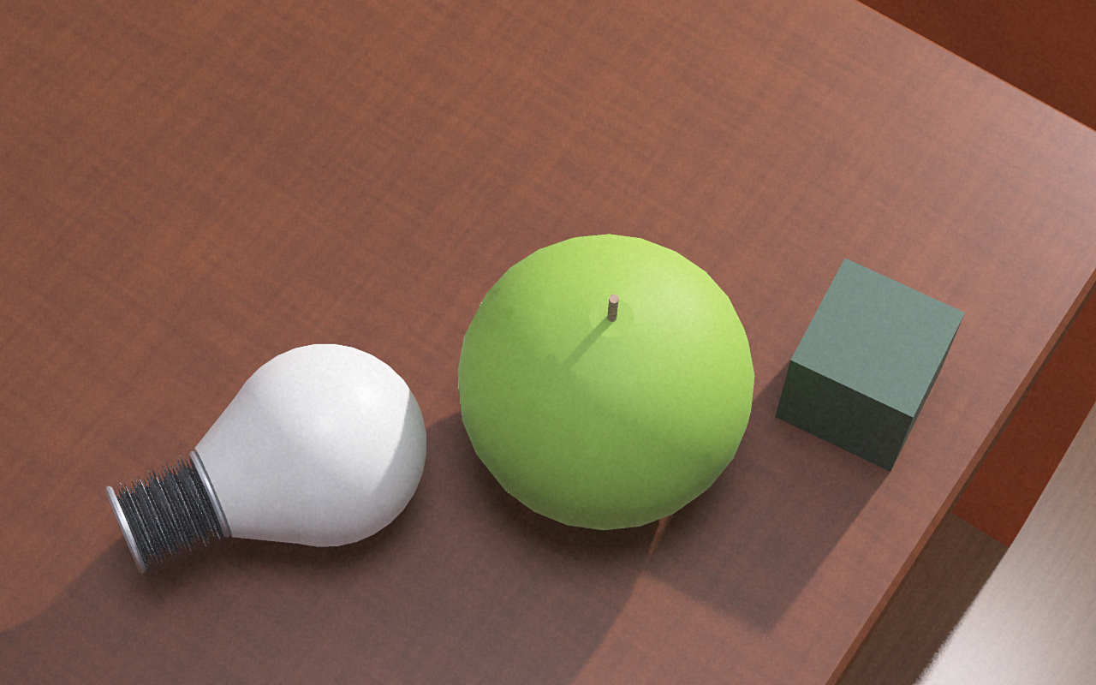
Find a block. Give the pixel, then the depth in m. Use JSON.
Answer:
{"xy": [867, 364], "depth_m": 0.570}

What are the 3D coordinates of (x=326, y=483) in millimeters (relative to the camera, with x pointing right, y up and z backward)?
(-57, -36, -540)

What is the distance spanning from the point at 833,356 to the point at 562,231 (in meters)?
0.101

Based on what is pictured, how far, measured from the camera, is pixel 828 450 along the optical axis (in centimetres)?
59.8

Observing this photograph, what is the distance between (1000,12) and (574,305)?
0.555m

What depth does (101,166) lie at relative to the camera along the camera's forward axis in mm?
637

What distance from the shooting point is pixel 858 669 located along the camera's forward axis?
4.620ft

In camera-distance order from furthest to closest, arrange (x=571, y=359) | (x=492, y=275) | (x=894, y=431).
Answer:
(x=492, y=275) → (x=894, y=431) → (x=571, y=359)

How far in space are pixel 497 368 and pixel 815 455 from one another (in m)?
0.110

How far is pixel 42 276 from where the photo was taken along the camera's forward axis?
61.9 centimetres

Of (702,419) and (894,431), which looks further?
(894,431)

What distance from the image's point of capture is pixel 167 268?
62.1 centimetres

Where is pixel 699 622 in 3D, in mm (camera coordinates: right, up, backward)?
(42, -77, -573)

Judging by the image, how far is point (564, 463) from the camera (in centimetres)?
53.4

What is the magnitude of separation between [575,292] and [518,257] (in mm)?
90

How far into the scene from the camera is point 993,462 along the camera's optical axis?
137.2cm

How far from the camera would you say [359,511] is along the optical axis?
547 millimetres

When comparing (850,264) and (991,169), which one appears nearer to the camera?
(850,264)
